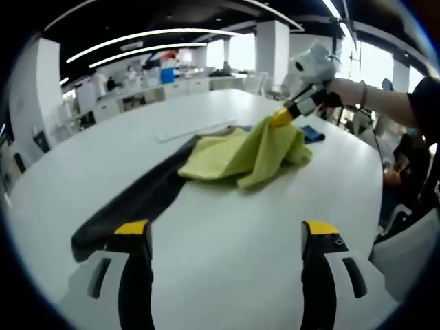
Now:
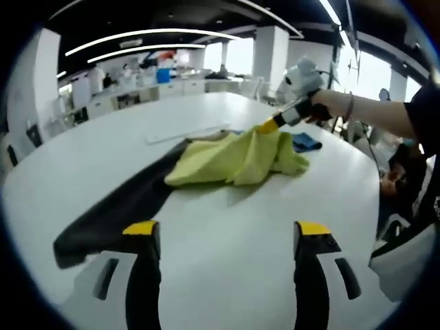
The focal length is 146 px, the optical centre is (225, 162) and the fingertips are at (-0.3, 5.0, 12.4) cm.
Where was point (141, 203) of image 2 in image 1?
[155, 197]
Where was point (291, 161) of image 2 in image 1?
[302, 154]
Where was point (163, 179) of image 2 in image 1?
[176, 173]
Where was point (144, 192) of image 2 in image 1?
[155, 188]
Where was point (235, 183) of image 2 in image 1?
[246, 177]
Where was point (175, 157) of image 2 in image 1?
[186, 153]
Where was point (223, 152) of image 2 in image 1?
[232, 147]
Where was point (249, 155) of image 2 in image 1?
[261, 148]
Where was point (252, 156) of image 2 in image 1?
[264, 149]
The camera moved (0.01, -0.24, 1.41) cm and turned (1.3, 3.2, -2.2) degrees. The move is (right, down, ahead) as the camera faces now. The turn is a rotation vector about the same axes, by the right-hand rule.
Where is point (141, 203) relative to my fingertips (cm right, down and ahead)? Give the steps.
Same point in image 1: (155, 197)
Lens distortion: too large to triangulate
Depth by eye ≈ 20.5 cm
Right of the camera ≈ -13.8 cm
Down from the camera ≈ 6.7 cm
Offset = (right, down, depth) - fingertips = (-13.8, 6.7, 20.5) - (-0.3, 5.0, 12.4) = (-13.5, 1.7, 8.1) cm
Between the fingers? no
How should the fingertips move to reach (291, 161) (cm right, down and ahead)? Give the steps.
Same point in image 1: (302, 154)
Lens distortion: small
With the camera's turn undone = (302, 154) rotated by (-1.3, -3.2, 2.2) degrees = (292, 160)
Parallax in x = 292 - 291 = 1 px, too small to triangulate
Depth by eye ≈ 30.3 cm
Right of the camera ≈ 14.8 cm
Down from the camera ≈ -0.1 cm
Offset = (right, down, depth) - fingertips = (14.8, -0.1, 30.3) - (-0.3, 5.0, 12.4) = (15.1, -5.1, 17.9) cm
Between the fingers? no
